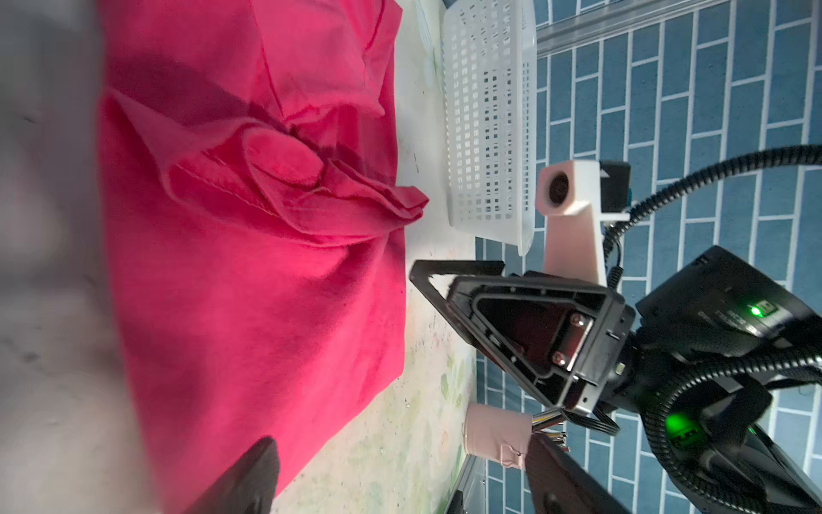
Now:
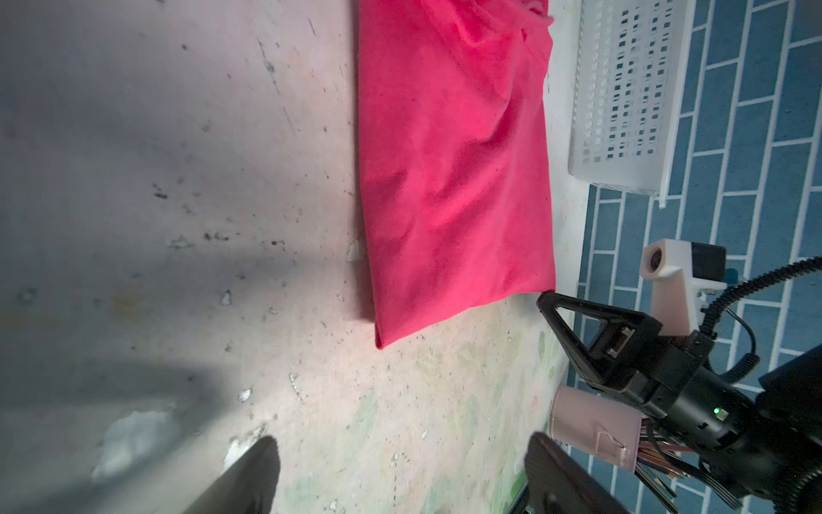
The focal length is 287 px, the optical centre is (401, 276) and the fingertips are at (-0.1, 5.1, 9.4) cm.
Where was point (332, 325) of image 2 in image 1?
out of view
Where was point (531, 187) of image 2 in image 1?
[387, 285]
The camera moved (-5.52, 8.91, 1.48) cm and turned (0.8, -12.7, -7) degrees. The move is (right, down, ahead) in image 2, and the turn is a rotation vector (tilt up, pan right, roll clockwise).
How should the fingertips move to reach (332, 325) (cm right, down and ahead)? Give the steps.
In image 1: out of view, so can't triangulate
Depth by eye ≈ 14.0 cm
Right of the camera ≈ -3.4 cm
Down from the camera ≈ 2.2 cm
Offset = (right, down, depth) − fingertips = (-3.4, 2.2, 14.0) − (-0.1, 5.1, 9.4) = (-3.3, -2.9, 4.6) cm
Is that point where the fingertips would close? no
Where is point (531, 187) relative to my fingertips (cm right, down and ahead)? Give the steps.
In image 1: (387, 285)
Lens distortion: small
With the camera's turn undone = (387, 285) rotated by (-0.8, 12.7, 7) degrees = (450, 291)
Disparity in y = 291 − 187 = 104 px
Pixels from centre = 291 − 276 = 15 px
Depth = (focal length × move down − pixels from centre × move ahead) ÷ disparity = (287 × 8.91 − 15 × 1.48) ÷ 104 = (2557.17 − 22.2) ÷ 104 = 2534.97 ÷ 104 = 24.4 cm
Right of the camera ≈ 11.1 cm
Down from the camera ≈ -7.1 cm
Offset = (right, down, depth) − fingertips = (11.1, -7.1, 24.4) − (-0.1, 5.1, 9.4) = (11.2, -12.2, 15.0) cm
Is that point where the fingertips would close? no
